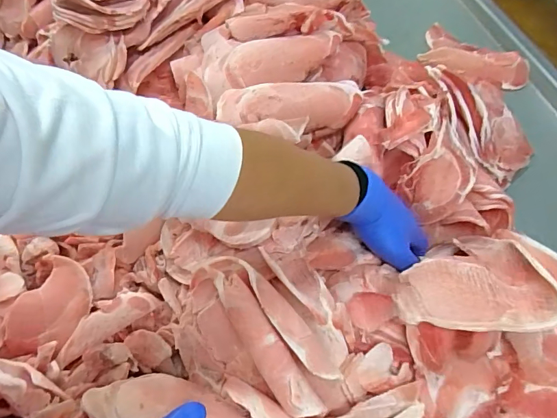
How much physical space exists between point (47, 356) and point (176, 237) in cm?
20.9

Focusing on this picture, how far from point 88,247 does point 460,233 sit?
0.521 meters

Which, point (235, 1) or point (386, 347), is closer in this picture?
point (386, 347)

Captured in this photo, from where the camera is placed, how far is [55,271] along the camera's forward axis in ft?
1.673

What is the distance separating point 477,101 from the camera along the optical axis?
26.12 inches

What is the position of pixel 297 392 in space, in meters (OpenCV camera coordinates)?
(0.017, 0.181, 0.413)

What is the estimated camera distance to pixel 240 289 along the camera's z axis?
1.425 feet

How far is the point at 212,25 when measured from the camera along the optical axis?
2.196 ft

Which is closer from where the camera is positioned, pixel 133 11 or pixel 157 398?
pixel 157 398

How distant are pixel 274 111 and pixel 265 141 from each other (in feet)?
0.729

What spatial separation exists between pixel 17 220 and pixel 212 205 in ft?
0.513

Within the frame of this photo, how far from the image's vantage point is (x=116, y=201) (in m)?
0.279

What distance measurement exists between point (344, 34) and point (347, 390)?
1.703 feet

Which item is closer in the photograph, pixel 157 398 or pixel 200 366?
pixel 157 398

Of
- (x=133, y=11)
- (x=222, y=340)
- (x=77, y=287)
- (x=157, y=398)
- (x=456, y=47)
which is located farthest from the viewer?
(x=456, y=47)

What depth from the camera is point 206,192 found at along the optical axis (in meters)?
0.339

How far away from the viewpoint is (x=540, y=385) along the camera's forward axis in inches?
18.65

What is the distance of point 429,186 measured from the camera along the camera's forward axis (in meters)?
0.581

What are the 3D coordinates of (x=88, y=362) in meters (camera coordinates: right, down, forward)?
(-0.227, 0.182, 0.469)

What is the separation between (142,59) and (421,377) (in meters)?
0.618

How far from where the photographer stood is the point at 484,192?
57.6cm

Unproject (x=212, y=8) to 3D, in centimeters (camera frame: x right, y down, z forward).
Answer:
(-11.0, -32.9, 66.0)

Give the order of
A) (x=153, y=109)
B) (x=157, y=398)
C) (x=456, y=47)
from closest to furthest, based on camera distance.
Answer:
(x=153, y=109)
(x=157, y=398)
(x=456, y=47)
